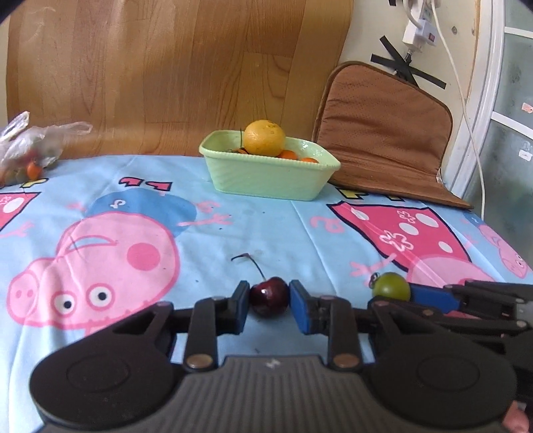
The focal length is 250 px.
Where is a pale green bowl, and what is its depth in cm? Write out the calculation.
Pixel: (236, 173)
Edges: (205, 158), (332, 174)
Size in pixels = √((332 - 205)² + (174 - 158)²) = 128 px
True size ≈ 15.1 cm
Depth = focal length · true size / size in pixels = 250 · 15.1 / 128 = 29.5 cm
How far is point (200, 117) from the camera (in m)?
0.425
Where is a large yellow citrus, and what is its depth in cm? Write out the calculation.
Pixel: (263, 137)
Edges: (242, 135), (284, 140)
Size in pixels = √((284 - 242)² + (140 - 135)²) = 42 px
True size ≈ 6.5 cm
Depth = focal length · true size / size in pixels = 250 · 6.5 / 42 = 38.7 cm
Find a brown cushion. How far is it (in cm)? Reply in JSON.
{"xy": [387, 131], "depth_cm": 47.4}
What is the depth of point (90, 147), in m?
0.372
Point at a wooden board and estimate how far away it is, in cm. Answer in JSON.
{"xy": [160, 74], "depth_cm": 35.2}
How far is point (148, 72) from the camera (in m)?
0.344
